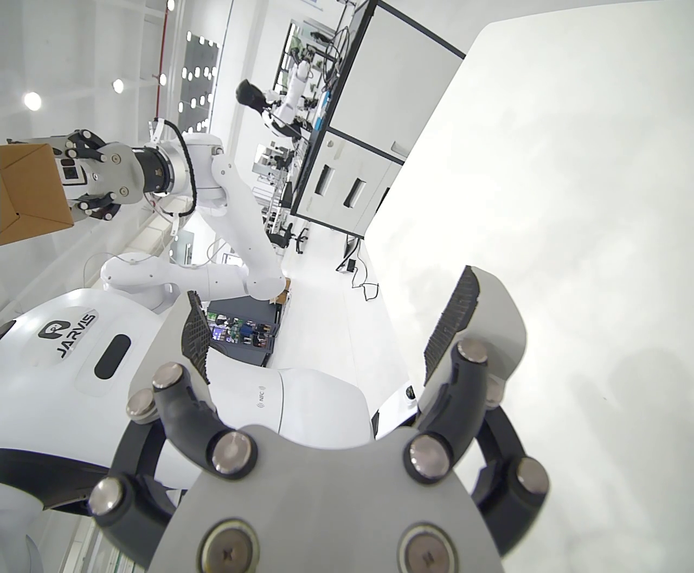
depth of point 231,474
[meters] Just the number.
0.054
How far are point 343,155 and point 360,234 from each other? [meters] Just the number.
0.365
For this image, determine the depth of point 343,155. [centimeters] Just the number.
93.4
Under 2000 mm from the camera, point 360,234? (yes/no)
yes
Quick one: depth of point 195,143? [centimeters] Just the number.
40.3
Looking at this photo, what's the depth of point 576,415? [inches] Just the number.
9.1
